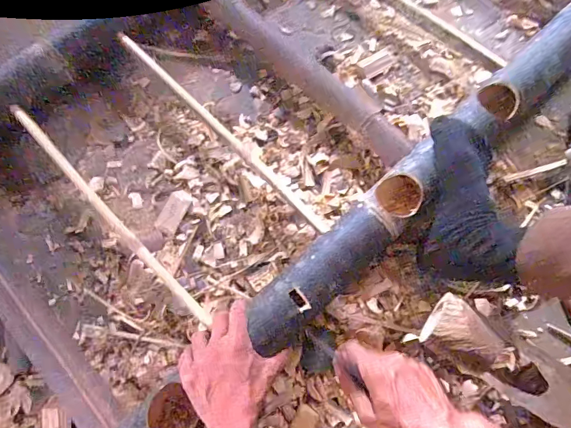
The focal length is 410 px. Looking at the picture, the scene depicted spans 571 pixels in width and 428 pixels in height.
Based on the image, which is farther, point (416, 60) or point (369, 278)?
point (416, 60)

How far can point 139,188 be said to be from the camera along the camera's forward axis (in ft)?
2.019

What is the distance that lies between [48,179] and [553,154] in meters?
0.764

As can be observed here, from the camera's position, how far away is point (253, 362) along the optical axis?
452mm

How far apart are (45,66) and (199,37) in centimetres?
24.4

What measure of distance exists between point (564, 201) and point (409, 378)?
0.395 metres

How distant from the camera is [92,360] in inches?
20.98

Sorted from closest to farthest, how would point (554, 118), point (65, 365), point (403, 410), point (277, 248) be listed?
point (403, 410) → point (65, 365) → point (277, 248) → point (554, 118)

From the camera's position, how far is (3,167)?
1.980ft

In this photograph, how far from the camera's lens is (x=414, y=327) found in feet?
1.803

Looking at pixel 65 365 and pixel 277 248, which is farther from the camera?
pixel 277 248

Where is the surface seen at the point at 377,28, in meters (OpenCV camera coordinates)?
(0.159, -0.323, 0.708)

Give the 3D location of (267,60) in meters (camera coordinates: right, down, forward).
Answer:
(-0.030, -0.254, 0.674)

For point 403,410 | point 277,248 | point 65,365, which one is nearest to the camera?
point 403,410

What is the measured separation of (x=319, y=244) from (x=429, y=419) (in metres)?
0.230

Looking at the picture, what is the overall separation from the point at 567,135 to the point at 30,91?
831mm

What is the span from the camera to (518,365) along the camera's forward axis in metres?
0.507

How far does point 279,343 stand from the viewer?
1.582 ft

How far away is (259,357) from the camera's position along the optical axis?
472mm

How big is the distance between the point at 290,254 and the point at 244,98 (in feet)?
0.892

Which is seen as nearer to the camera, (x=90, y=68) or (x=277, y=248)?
(x=277, y=248)

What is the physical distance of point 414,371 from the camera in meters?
0.393

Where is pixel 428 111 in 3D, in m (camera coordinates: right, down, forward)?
(0.230, -0.165, 0.653)
